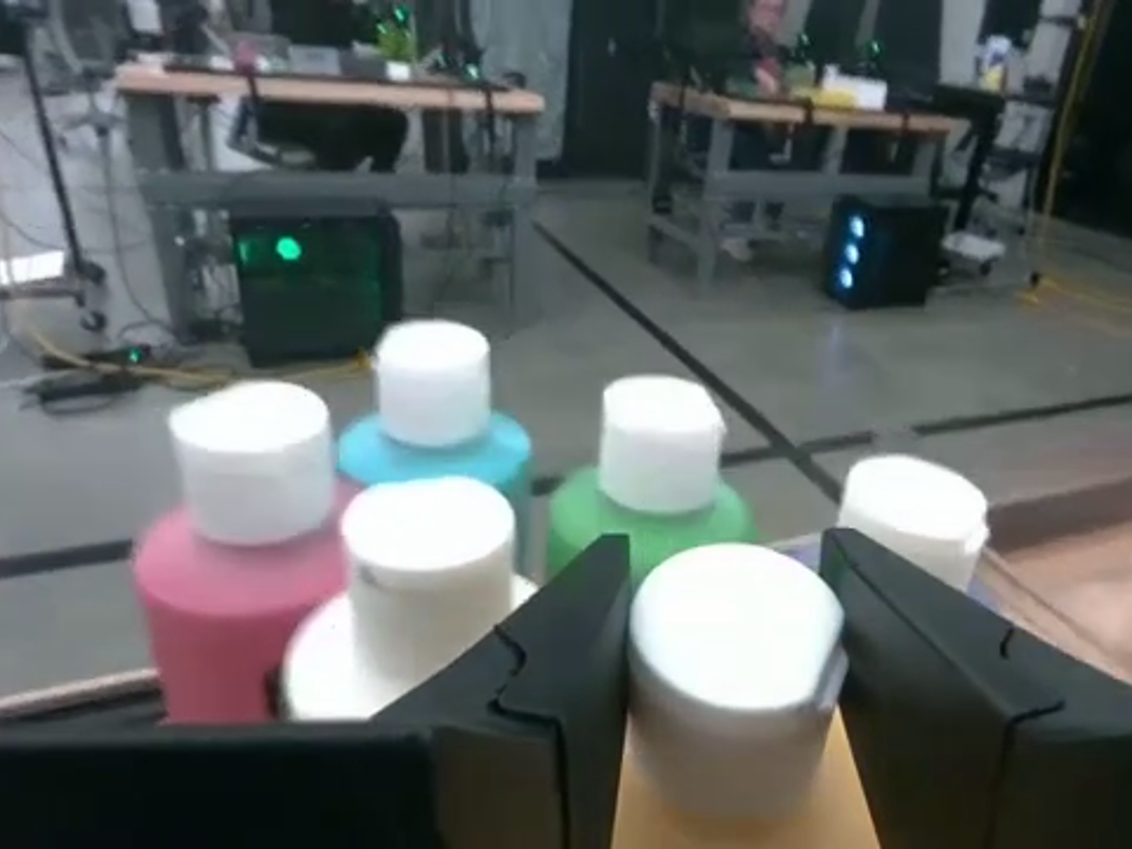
If the wrist rolled 180 degrees so the camera is upside down, would the teal bottle located at (432,435) show up to the left or right of the white flip cap located at (248,432)?
Answer:
left
Suppose a toss meant for the teal bottle located at (432,435) hit the white flip cap located at (248,432) instead. Did it go wide to the right or left of the target, as seen by the camera?
Answer:
left
